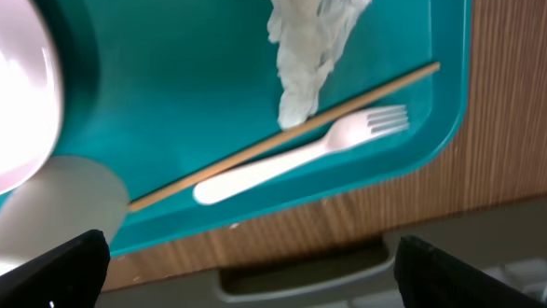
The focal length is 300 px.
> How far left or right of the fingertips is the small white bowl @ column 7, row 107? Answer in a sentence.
The side offset from the fingertips to the small white bowl @ column 7, row 107 works out to 15.5 cm left.
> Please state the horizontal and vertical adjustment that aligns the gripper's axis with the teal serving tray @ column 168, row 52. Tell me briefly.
Move the gripper 5.1 cm left and 3.9 cm up.
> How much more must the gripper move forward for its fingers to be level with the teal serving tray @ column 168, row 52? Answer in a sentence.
Along the tool axis, the teal serving tray @ column 168, row 52 sits beyond the tool tip by 12.0 cm.
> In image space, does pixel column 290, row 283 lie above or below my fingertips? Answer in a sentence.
In the picture, pixel column 290, row 283 is below the fingertips.
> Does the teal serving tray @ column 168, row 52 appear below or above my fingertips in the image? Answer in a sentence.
The teal serving tray @ column 168, row 52 appears above the fingertips in the image.
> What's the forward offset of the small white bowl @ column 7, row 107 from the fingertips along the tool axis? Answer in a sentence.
Measured along the approach axis, the fingertips are short of the small white bowl @ column 7, row 107 by 10.8 cm.
